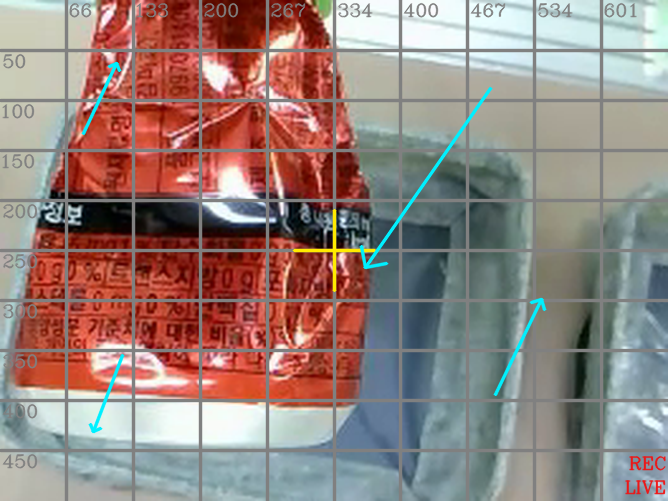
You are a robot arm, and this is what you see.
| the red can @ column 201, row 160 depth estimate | 4 inches |
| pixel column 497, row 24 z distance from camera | 31 inches |
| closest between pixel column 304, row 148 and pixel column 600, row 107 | Pixel column 304, row 148 |
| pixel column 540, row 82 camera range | 24 inches |
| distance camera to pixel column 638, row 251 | 23 inches |
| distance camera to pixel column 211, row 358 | 4 inches |
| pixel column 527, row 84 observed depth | 24 inches |
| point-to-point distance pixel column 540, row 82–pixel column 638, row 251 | 5 inches |
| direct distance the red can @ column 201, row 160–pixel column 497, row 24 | 28 inches |
